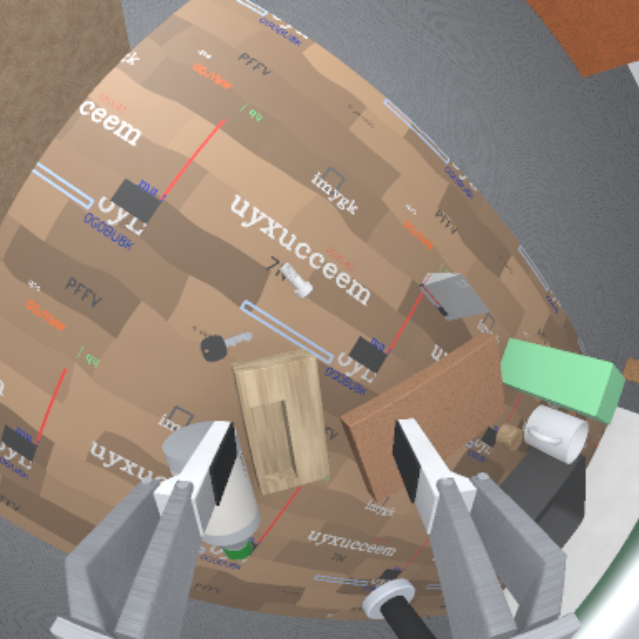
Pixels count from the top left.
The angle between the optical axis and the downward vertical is 22 degrees.
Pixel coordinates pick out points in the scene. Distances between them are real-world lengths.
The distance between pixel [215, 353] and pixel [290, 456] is 12 cm.
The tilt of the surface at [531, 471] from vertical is 0 degrees.
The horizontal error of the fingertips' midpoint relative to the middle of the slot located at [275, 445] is 7 cm.
